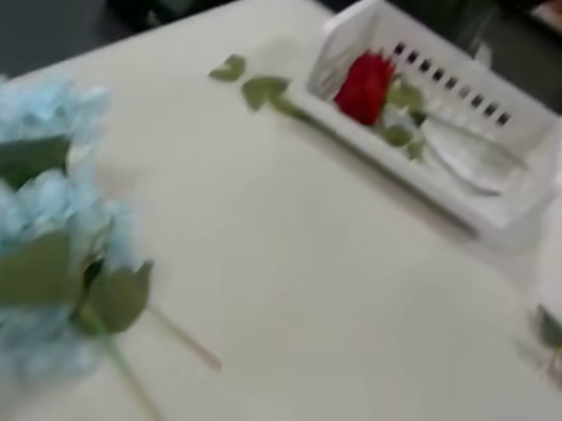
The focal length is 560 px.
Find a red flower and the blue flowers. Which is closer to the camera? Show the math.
Red flower: pixel (363, 85), depth ~ 75.3 cm
Blue flowers: pixel (24, 216), depth ~ 36.9 cm
Depths: 36.9 < 75.3
Closer to the camera: blue flowers
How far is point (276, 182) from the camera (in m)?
0.659
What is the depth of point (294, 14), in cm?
100.3
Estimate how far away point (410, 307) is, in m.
0.608
